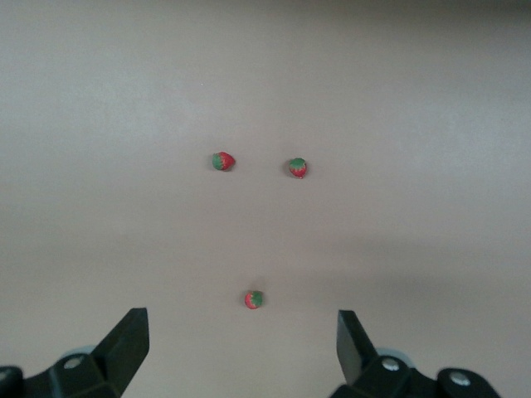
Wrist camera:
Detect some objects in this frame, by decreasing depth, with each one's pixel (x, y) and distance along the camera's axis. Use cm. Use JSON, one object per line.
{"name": "red strawberry", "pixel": [253, 299], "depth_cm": 59.0}
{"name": "red strawberry", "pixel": [222, 161], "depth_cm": 55.3}
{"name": "red strawberry", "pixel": [297, 166], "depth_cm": 55.2}

